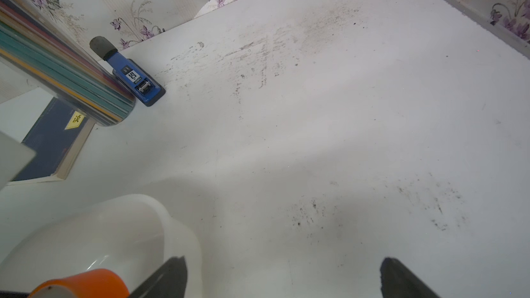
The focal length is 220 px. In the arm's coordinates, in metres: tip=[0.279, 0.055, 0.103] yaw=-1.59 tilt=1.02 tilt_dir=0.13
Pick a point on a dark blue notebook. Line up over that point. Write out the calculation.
Dark blue notebook: pixel (57, 129)
Where the gripper would land: (307, 278)
Gap right in the image ≈ -0.389 m
Gap up in the image ≈ 0.194 m
Image right, in the arm's axes = (cos(yaw), sin(yaw)) = (cos(-1.59), sin(-1.59)) = (-0.019, -1.000)
Image up, in the arm's axes = (-sin(yaw), cos(yaw)) = (1.000, -0.019)
Move = gap right × image right + gap up × image up = -0.389 × (-0.019, -1.000) + 0.194 × (1.000, -0.019) = (0.201, 0.385) m
New position = tip + move = (0.279, 0.055) + (0.201, 0.385) = (0.480, 0.440) m
Distance to move = √(0.201² + 0.385²) = 0.434 m
Already lined up (within 0.02 m)? 0.434 ≥ 0.02, so no
